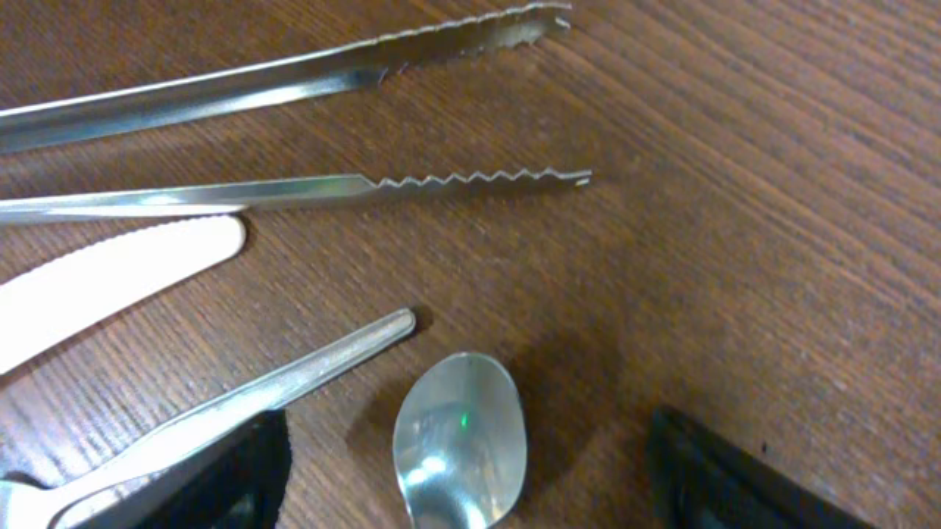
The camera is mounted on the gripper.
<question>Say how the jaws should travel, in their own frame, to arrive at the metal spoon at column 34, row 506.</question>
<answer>left: 10.6 cm; down: 3.2 cm; forward: 0.7 cm</answer>
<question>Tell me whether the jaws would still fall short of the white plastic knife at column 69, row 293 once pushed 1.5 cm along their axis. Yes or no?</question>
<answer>yes</answer>
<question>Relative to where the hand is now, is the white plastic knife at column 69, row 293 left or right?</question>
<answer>left</answer>
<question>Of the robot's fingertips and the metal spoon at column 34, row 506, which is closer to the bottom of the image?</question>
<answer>the metal spoon at column 34, row 506</answer>
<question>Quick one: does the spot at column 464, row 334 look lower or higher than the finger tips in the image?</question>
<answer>higher</answer>
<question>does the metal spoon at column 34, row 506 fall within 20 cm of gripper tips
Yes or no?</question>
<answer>yes</answer>
